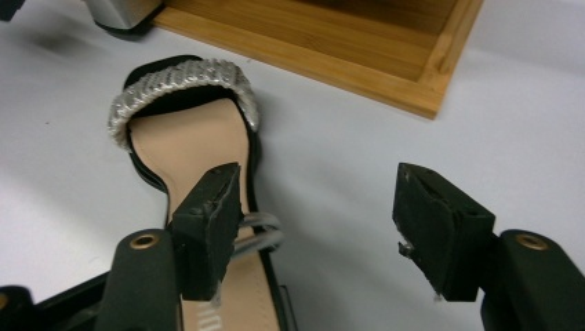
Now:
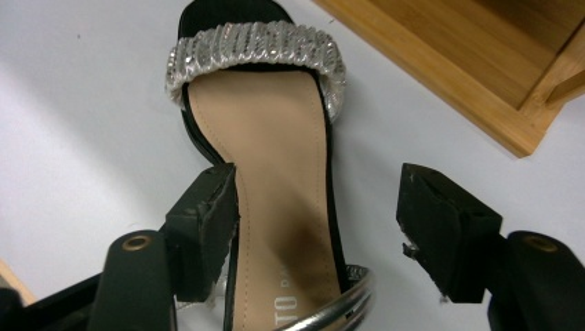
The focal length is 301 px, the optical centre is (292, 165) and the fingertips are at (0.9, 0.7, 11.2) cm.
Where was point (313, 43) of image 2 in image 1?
[212, 67]
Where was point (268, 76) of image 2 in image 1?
[196, 109]
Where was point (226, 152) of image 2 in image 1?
[168, 175]
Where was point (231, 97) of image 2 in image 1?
[166, 131]
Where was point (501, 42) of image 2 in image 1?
[390, 38]
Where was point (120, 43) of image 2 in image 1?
[80, 119]
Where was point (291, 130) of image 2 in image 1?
[219, 143]
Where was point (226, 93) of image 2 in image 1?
[163, 129]
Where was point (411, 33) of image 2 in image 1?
[313, 51]
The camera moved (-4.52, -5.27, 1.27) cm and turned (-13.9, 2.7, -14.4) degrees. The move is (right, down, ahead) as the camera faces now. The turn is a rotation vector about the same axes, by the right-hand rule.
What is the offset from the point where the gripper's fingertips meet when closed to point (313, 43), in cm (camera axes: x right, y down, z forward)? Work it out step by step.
Match in image 1: (212, 67)
Lens distortion: small
Without the rotation = (212, 67) rotated by (13.9, -2.7, 14.4) degrees = (226, -46)
Parallax in y = -46 - 43 = -89 px
Pixels from centre = -46 - 165 = -211 px
Depth = (focal length * move down - pixels from centre * move ahead) / parallax = (301 * (-5.27) - (-211) * 1.27) / (-89) = (-1586.27 - (-267.97)) / (-89) = -1318.3 / (-89) = 14.8 cm
Right of the camera = (x - centre x) * depth / focal length = (313 - 292) * 14.8 / 301 = 1.0 cm
Down from the camera = (y - centre y) * depth / focal length = (43 - 165) * 14.8 / 301 = -6.0 cm
Offset = (right, down, depth) - fingertips = (1.0, -6.0, 14.8) - (0.9, 0.7, 11.2) = (0.1, -6.7, 3.6) cm
Is that point where the fingertips would close? no
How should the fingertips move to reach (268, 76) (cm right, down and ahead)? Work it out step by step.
Match in image 1: (196, 109)
Lens distortion: small
Without the rotation = (196, 109) rotated by (13.9, -2.7, 14.4) degrees = (199, 0)
Parallax in y = 0 - 76 = -76 px
Pixels from centre = 0 - 165 = -165 px
Depth = (focal length * move down - pixels from centre * move ahead) / parallax = (301 * (-5.27) - (-165) * 1.27) / (-76) = (-1586.27 - (-209.55)) / (-76) = -1376.72 / (-76) = 18.1 cm
Right of the camera = (x - centre x) * depth / focal length = (268 - 292) * 18.1 / 301 = -1.4 cm
Down from the camera = (y - centre y) * depth / focal length = (76 - 165) * 18.1 / 301 = -5.4 cm
Offset = (right, down, depth) - fingertips = (-1.4, -5.4, 18.1) - (0.9, 0.7, 11.2) = (-2.3, -6.1, 6.9) cm
Is that point where the fingertips would close? no
